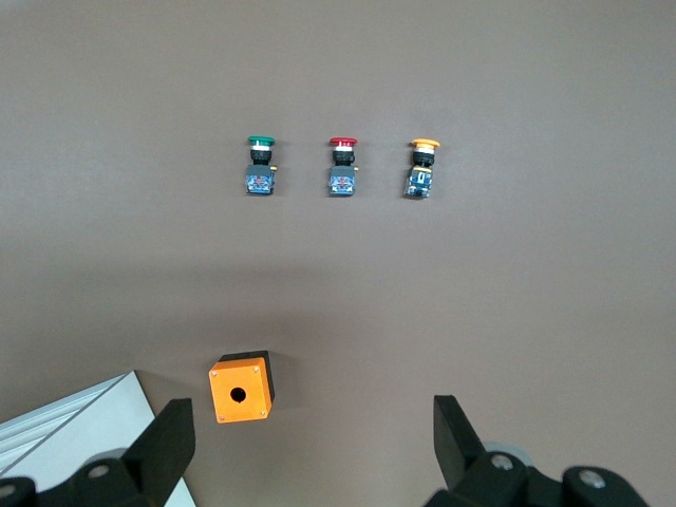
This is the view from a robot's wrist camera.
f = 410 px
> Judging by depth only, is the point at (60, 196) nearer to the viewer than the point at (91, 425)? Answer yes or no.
no
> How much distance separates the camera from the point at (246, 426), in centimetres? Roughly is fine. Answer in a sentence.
The picture puts the point at (246, 426) at a depth of 63 cm.
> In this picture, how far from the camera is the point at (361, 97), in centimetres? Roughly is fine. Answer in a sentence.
The camera's distance to the point at (361, 97) comes out to 57 cm.
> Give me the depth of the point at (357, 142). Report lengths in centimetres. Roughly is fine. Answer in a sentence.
The point at (357, 142) has a depth from the camera of 56 cm.
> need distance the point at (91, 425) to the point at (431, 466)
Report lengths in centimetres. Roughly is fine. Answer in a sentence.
From the point at (91, 425) to the point at (431, 466) it is 49 cm.
